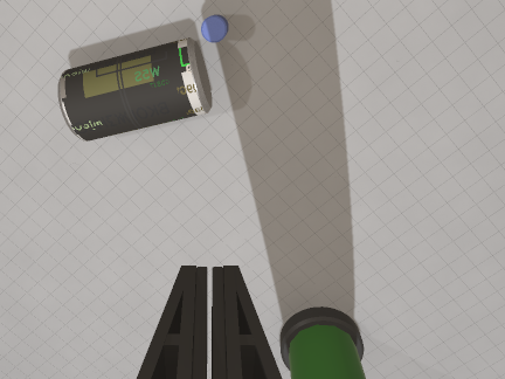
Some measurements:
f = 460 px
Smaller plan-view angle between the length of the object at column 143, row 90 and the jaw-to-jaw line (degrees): 15
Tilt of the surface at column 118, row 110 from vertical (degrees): 76
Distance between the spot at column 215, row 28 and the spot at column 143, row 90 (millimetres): 79
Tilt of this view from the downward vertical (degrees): 22
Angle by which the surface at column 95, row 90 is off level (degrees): 22
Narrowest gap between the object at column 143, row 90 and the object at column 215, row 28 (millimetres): 8
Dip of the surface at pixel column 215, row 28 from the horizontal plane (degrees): 0
